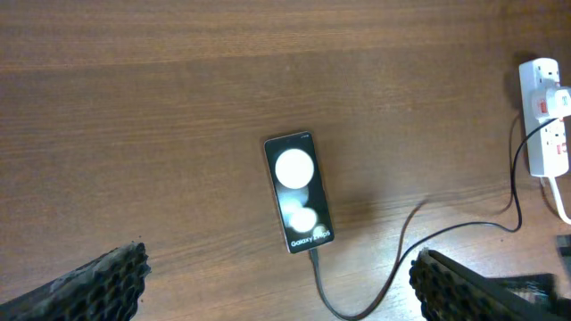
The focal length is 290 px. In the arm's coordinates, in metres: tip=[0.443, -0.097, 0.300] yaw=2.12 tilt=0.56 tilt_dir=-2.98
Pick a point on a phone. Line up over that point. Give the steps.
Phone: pixel (290, 150)
Spot straight below the gripper: (232, 196)
Gap right in the image: about 0.079 m
Gap up in the image: about 0.066 m
Image right, in the arm's axes = (cos(yaw), sin(yaw)) = (cos(2.12), sin(2.12)) = (-0.522, 0.853)
Image up, in the arm's axes = (-sin(yaw), cos(yaw)) = (-0.853, -0.522)
Move = gap right * image right + gap up * image up = 0.079 * (-0.522, 0.853) + 0.066 * (-0.853, -0.522) = (-0.098, 0.033) m
Goal = tip + move = (0.443, -0.097) + (-0.098, 0.033) = (0.345, -0.064) m
Length of the move = sqrt((-0.098)^2 + 0.033^2) = 0.103 m
Lined up to begin with (within 0.02 m)? 0.103 >= 0.02, so no
